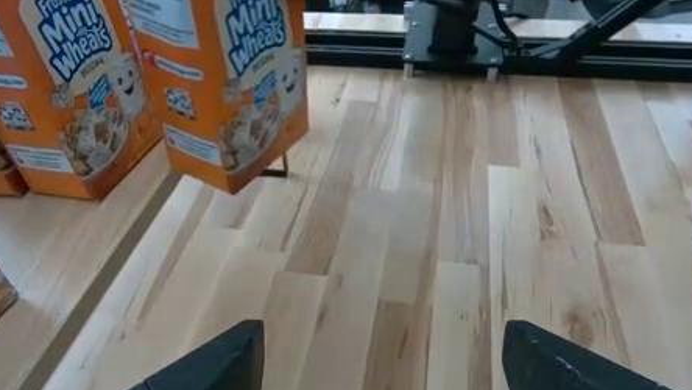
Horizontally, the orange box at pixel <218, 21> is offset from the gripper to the left.
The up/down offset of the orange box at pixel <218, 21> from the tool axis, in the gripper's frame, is 76 mm up.
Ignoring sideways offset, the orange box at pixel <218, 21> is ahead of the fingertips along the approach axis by 129 mm.
